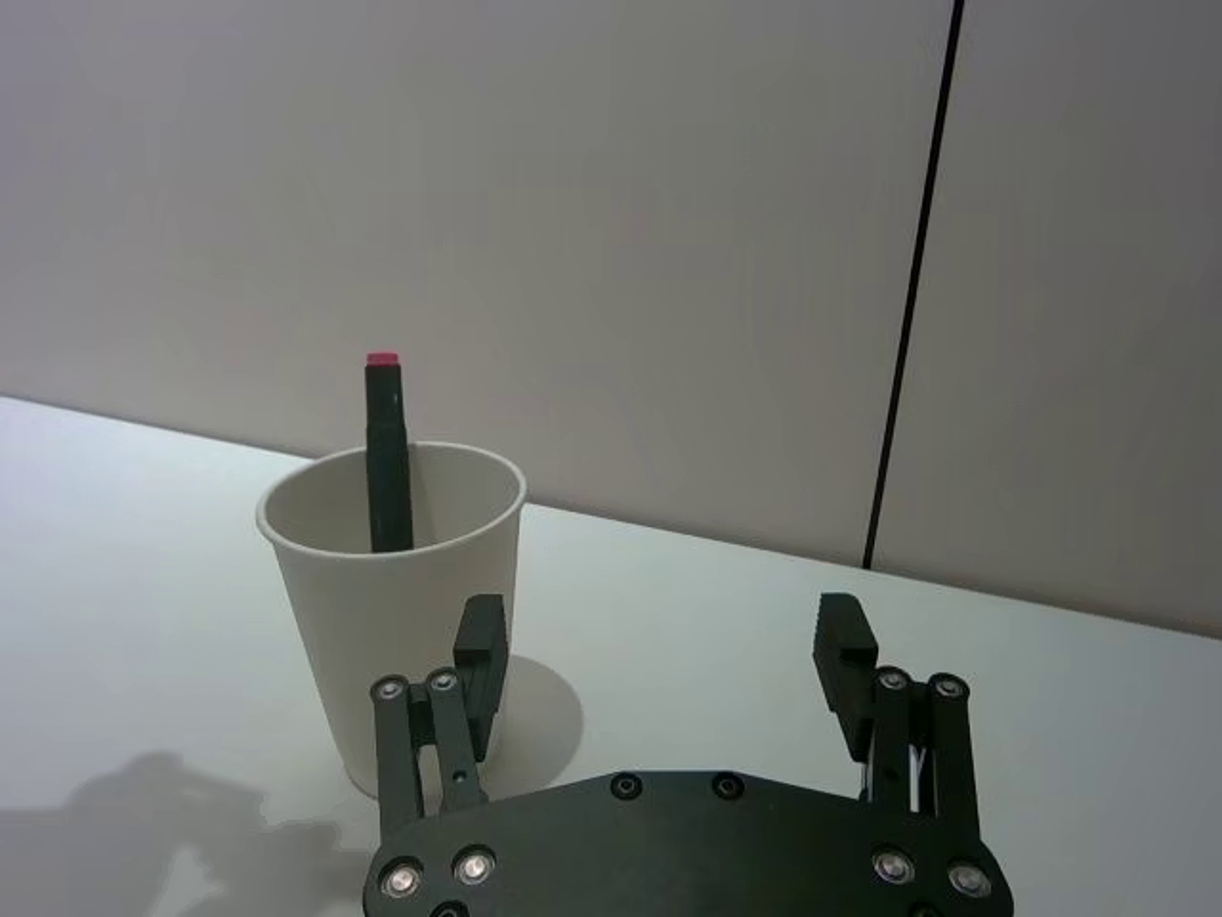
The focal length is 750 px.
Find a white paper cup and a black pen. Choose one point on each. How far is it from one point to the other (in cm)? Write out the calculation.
White paper cup: at (375, 616), depth ≈ 22.4 cm
Black pen: at (388, 472), depth ≈ 27.7 cm
Offset across the image ≈ 4.4 cm
Depth offset = 27.7 - 22.4 = 5.3 cm
Distance = √(offset across the image² + depth offset²) = √(4.4² + 5.3²) = 6.9 cm
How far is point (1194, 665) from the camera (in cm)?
35.6
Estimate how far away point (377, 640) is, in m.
0.229
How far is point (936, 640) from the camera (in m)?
0.367
